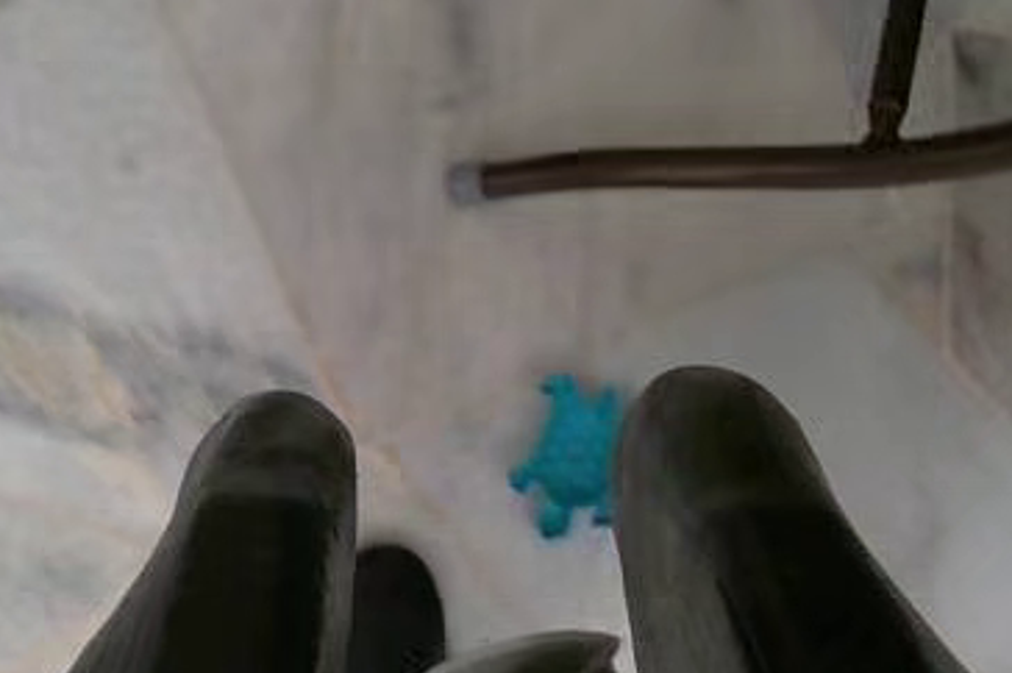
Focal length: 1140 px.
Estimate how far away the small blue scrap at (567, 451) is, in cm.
64.2
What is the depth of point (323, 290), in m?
0.646
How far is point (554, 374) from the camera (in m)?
0.638
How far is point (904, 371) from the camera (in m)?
0.661
